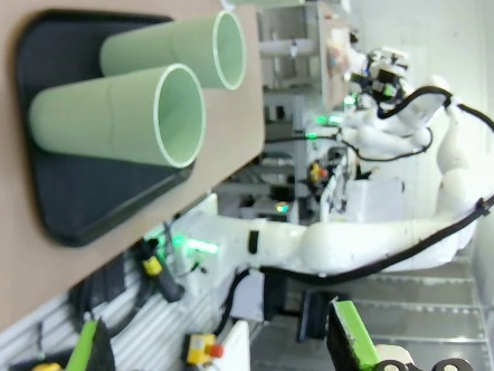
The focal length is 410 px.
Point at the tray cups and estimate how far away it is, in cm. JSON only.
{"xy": [119, 113], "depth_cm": 32.0}
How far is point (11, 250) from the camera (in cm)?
37.3
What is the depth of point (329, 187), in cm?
250.1
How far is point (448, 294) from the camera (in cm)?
392.8
